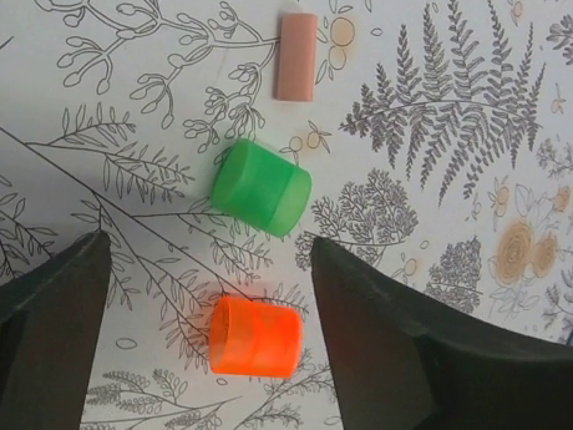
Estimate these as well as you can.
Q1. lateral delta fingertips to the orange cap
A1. 1.6 cm right

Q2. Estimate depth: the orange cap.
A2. Approximately 17.6 cm

